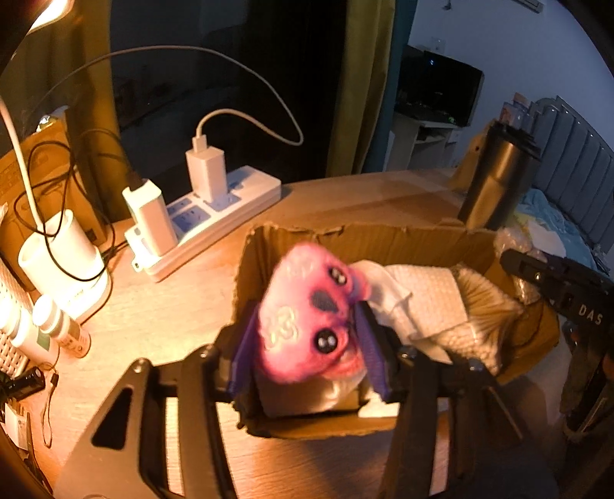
To swap the places of the pink plush toy and the white power strip, which way in the image must the pink plush toy move, left or right?
Answer: left
If you listed the objects in the order a Hebrew reader scans a line, which comes first, the white power strip or the pink plush toy?
Answer: the pink plush toy
Scanning the photo from top to bottom, which of the white power strip or the pink plush toy would you reach first?
Answer: the white power strip
If the picture loses rows of pixels from its bottom, does the pink plush toy outlast the white power strip?
Answer: no
Want the cardboard box seen at (444, 245) closer to the image centre? Push it from which side, right or left?
Answer: right
